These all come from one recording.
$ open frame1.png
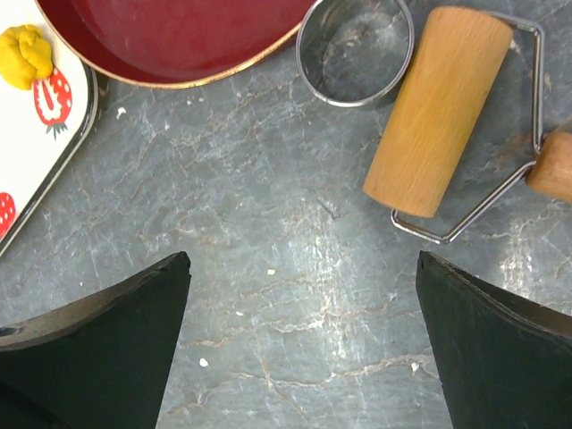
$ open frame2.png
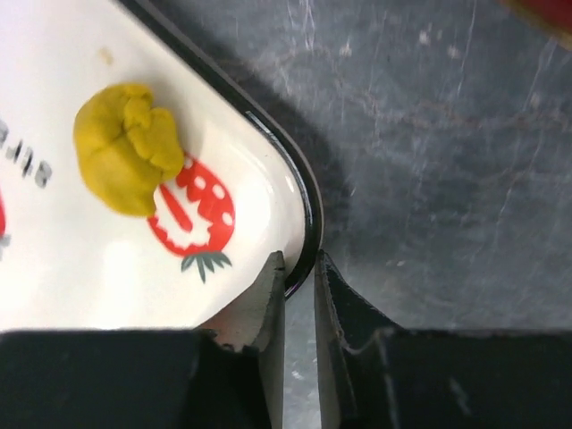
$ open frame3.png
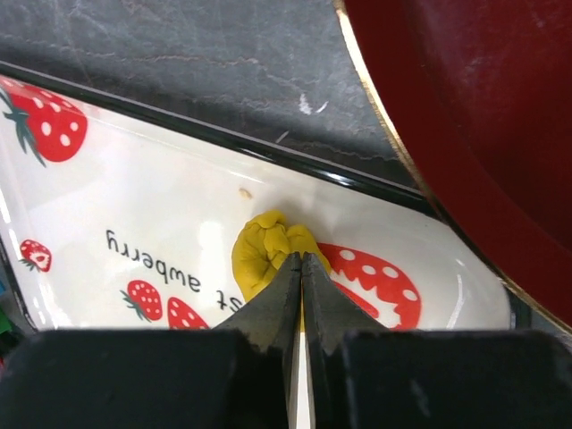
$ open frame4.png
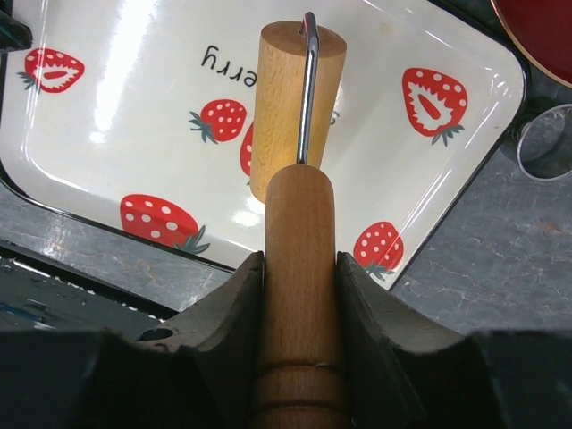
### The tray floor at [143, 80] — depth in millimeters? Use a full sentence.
From the viewpoint of this photo, the tray floor at [143, 80] is 286 millimetres away.

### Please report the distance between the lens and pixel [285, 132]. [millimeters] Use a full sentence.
Relative to the camera, pixel [285, 132] sits at a depth of 187 millimetres.

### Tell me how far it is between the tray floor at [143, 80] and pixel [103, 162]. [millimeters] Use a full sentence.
A string stretched from the tray floor at [143, 80] to pixel [103, 162] would measure 76 millimetres.

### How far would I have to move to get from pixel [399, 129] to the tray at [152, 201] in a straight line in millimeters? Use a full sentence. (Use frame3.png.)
distance from pixel [399, 129] to the tray at [152, 201] is roughly 153 millimetres

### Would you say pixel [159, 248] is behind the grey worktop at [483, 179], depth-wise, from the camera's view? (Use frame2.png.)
yes

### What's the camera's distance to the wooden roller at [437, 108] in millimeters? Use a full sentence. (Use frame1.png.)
The z-distance from the camera to the wooden roller at [437, 108] is 172 millimetres.

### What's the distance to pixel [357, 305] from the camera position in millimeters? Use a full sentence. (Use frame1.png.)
Seen from the camera, pixel [357, 305] lies at a depth of 239 millimetres.

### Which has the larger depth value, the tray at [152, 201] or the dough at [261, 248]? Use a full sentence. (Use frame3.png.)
Of the pair the tray at [152, 201] and the dough at [261, 248], the one farther out is the tray.

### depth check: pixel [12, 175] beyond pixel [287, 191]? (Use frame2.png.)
yes

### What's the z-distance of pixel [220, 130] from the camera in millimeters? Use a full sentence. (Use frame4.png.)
The distance from the camera to pixel [220, 130] is 305 millimetres.

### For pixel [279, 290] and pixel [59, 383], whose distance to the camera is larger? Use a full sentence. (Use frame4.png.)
As for pixel [279, 290] and pixel [59, 383], the farther away is pixel [279, 290].

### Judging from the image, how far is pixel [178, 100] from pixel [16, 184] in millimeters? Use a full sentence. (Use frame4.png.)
The actual distance between pixel [178, 100] and pixel [16, 184] is close to 152 millimetres.

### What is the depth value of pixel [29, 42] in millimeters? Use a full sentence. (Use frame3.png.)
Along the camera's viewing axis, pixel [29, 42] is 217 millimetres out.

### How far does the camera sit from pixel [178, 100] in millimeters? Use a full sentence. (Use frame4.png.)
In camera coordinates, pixel [178, 100] has a depth of 293 millimetres.

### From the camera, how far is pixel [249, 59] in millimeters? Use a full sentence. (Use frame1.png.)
From the lens, pixel [249, 59] is about 229 millimetres away.

